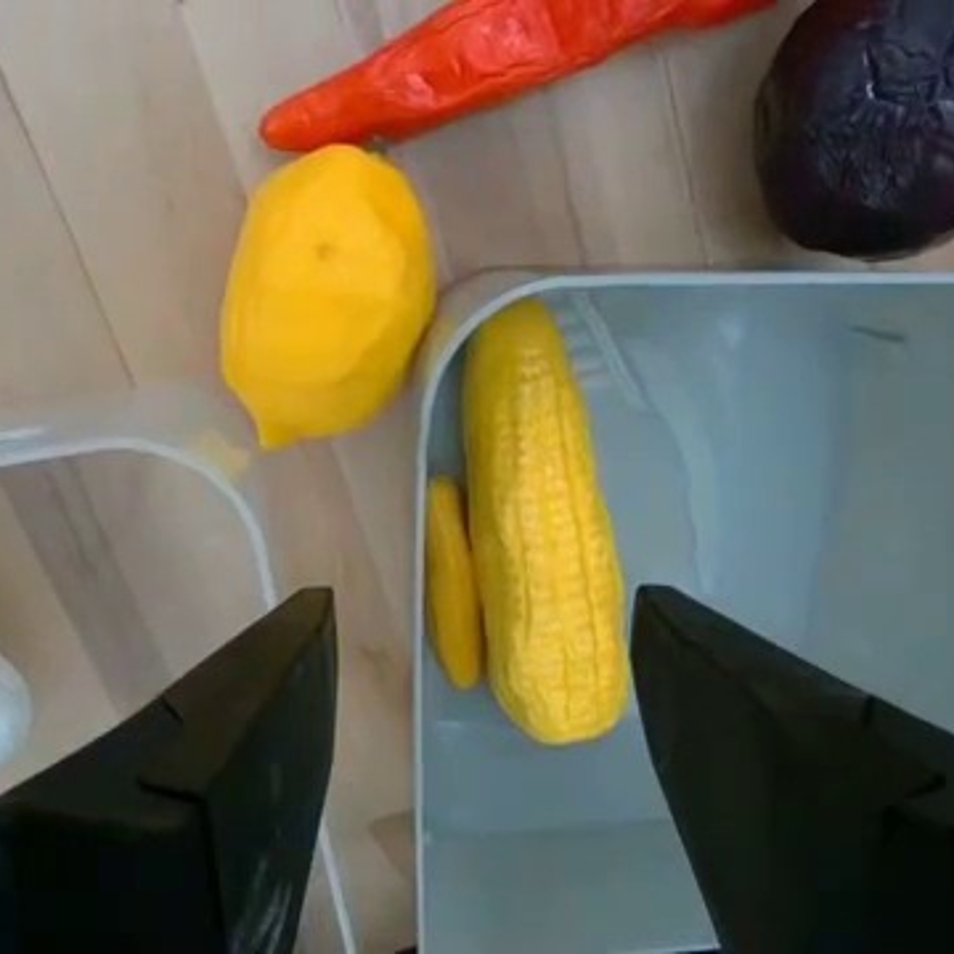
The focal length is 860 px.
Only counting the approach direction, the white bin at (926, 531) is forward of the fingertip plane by 9.6 cm.
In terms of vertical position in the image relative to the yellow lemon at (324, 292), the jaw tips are further down.
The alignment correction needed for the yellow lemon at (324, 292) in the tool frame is 2.7 cm to the left and 3.0 cm up.
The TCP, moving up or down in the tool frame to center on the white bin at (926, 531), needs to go 2.9 cm down.
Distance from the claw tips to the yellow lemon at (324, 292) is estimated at 9.4 cm.
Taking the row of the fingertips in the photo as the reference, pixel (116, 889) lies below it.
